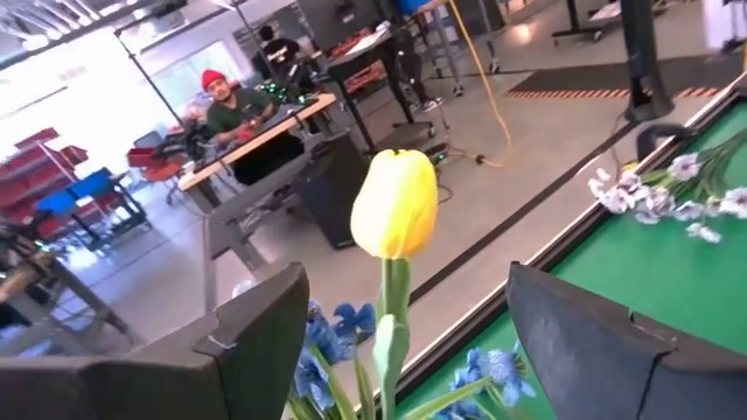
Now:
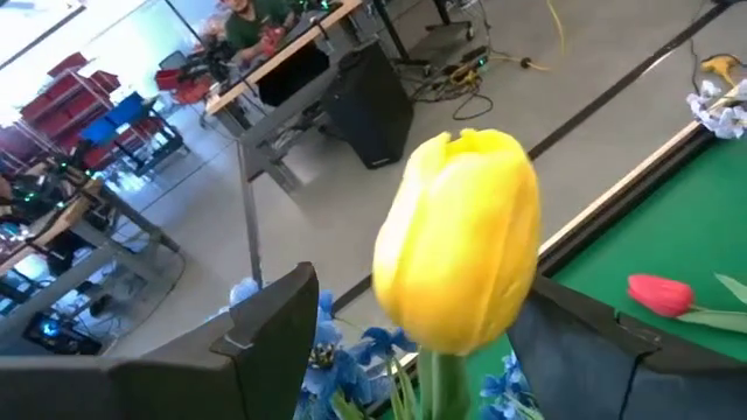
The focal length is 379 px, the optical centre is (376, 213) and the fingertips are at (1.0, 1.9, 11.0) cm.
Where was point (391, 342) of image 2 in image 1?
[354, 324]
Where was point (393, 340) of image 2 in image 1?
[359, 318]
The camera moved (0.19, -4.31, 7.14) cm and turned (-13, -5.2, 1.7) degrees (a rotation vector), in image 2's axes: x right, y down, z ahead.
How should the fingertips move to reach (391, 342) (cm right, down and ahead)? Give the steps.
Same point in image 1: (354, 324)
Lens distortion: small
With the camera's turn undone = (354, 324) rotated by (13, 5.2, -1.7) degrees = (391, 235)
Parallax in y = 235 - 342 = -107 px
Pixels from centre = 235 - 213 = 22 px
Depth = (focal length · move down - pixels from centre · move ahead) / parallax = (379 · (-4.31) - 22 · 7.14) / (-107) = (-1633.49 - 157.08) / (-107) = -1790.57 / (-107) = 16.7 cm
Right of the camera = (x - centre x) · depth / focal length = (391 - 376) · 16.7 / 379 = 0.7 cm
Down from the camera = (y - centre y) · depth / focal length = (342 - 213) · 16.7 / 379 = 5.7 cm
Offset = (right, down, depth) - fingertips = (0.7, 5.7, 16.7) - (1.0, 1.9, 11.0) = (-0.3, 3.8, 5.7) cm
Is that point where the fingertips would close? no
